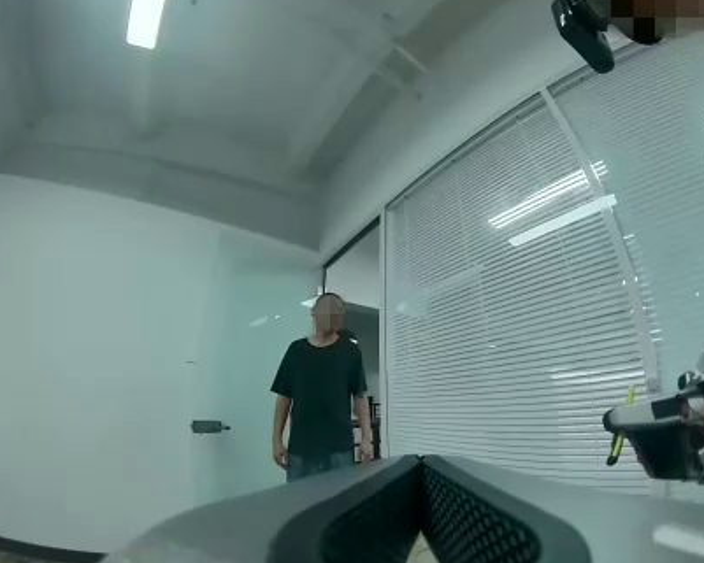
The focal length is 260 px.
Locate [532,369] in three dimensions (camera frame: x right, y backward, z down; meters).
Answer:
(0.583, -0.699, 0.280)

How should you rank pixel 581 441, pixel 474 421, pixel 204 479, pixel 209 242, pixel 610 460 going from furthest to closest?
pixel 209 242
pixel 204 479
pixel 474 421
pixel 581 441
pixel 610 460

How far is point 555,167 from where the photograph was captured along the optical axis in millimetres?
777

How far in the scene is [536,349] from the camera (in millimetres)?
707

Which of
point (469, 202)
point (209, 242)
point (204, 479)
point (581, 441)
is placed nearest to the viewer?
point (581, 441)

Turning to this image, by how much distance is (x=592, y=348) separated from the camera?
551mm

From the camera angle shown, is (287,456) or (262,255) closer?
(287,456)

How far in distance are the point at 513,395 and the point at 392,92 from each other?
2352 mm

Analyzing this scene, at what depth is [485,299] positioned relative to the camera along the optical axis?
0.934 m

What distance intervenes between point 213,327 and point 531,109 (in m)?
2.197

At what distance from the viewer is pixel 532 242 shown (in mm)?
810

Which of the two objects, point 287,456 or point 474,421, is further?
point 287,456

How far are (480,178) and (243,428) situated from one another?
204.4 cm

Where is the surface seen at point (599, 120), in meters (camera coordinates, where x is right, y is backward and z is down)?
(0.834, -0.630, -0.626)

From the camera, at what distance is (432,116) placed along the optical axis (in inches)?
59.22

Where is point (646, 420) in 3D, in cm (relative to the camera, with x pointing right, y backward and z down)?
(28.7, -13.8, 13.2)

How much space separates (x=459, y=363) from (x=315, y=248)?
1.881m

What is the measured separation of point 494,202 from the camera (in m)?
1.003

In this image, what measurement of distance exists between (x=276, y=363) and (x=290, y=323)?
33.4cm

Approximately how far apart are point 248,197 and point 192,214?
549 mm

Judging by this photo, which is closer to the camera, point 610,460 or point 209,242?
point 610,460

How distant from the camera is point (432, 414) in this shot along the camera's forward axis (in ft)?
3.263

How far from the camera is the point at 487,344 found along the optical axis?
2.869 feet
